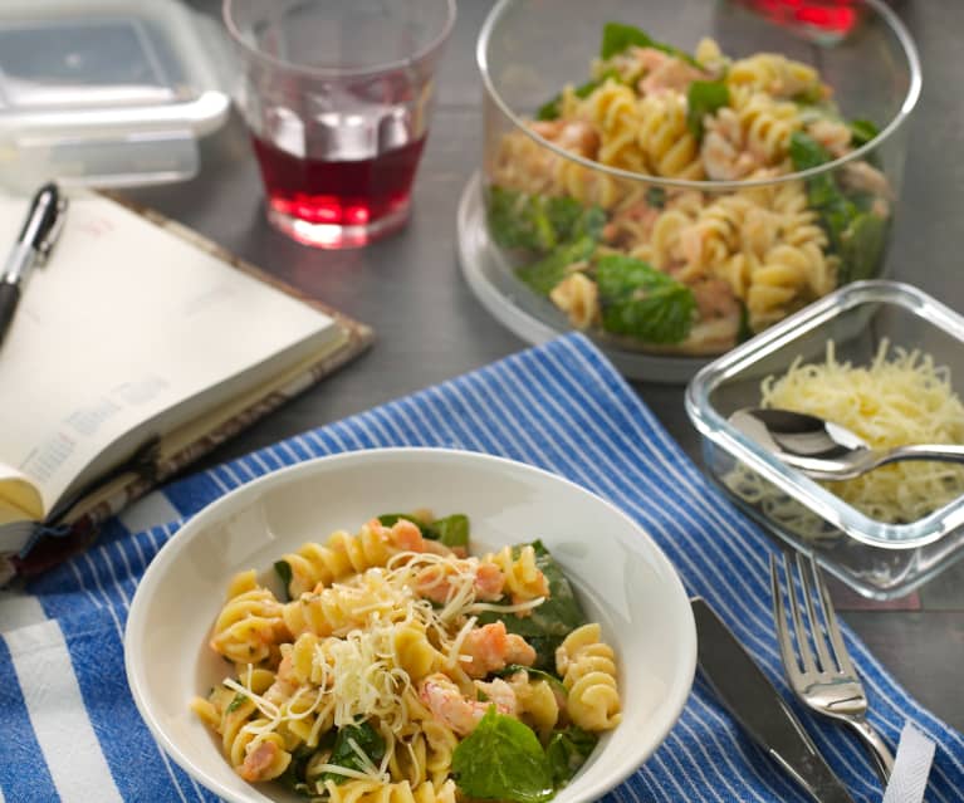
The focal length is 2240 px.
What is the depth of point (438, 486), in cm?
85.7
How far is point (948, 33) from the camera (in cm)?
122.8
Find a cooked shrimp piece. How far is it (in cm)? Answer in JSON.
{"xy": [460, 704], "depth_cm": 75.5}
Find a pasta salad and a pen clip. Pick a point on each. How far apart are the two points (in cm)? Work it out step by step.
Pasta salad: at (686, 230), depth ~ 95.8 cm
Pen clip: at (52, 233), depth ~ 103.7 cm
Difference across the image ~ 28.6 cm
Depth difference = 103.7 - 95.8 = 7.9 cm
Straight-line distance = sqrt(difference across the image**2 + depth difference**2) = sqrt(28.6**2 + 7.9**2) = 29.7 cm
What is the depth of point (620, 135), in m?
1.007
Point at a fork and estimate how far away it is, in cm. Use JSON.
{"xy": [831, 655], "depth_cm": 84.7}
